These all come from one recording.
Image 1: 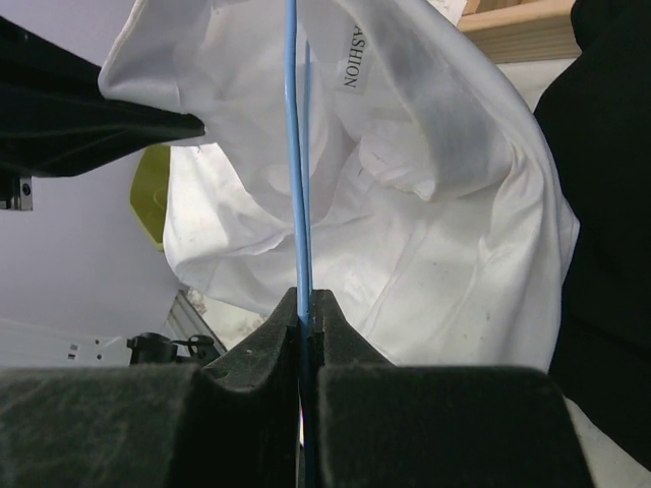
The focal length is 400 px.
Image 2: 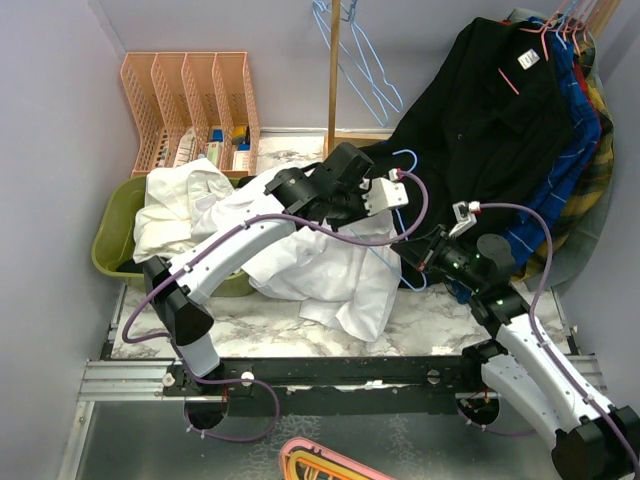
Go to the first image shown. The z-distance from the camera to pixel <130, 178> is 73.0cm.
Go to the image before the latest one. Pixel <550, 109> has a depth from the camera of 28.5cm.
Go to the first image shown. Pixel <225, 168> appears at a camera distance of 36.1cm.
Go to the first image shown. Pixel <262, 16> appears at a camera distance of 17.6cm.
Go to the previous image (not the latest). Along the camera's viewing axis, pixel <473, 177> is 19.1cm out.
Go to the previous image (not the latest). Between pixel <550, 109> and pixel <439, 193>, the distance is 15.0cm.
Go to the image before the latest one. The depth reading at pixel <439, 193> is 20.2cm.
